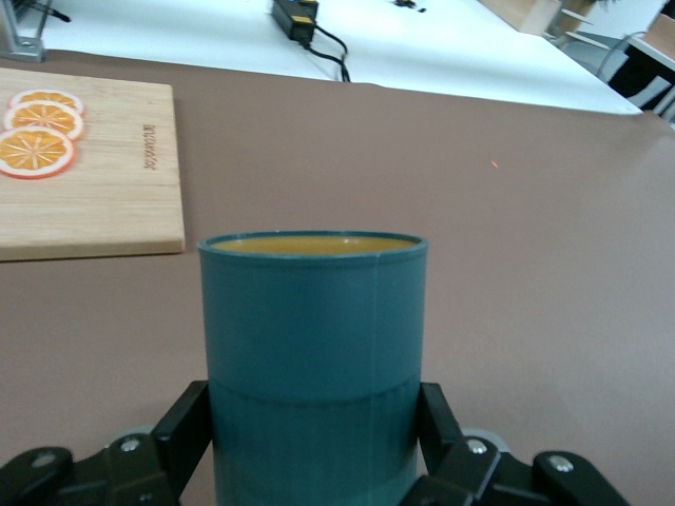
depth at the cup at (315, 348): 11.4 cm.
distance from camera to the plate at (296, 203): No plate in view.
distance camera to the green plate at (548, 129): Can't see any green plate.
